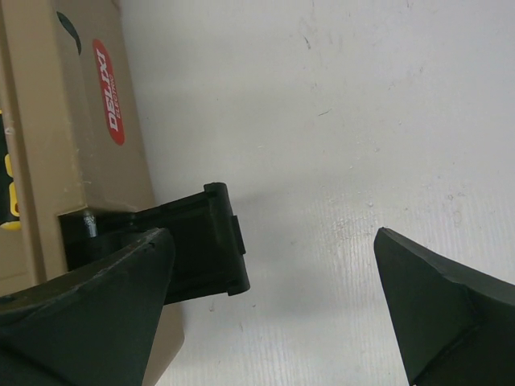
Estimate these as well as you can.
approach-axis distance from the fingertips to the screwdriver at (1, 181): 0.10 m.
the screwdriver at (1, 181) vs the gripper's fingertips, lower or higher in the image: Higher.
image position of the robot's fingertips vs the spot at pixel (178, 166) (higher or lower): Lower.
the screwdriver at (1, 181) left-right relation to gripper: Left.
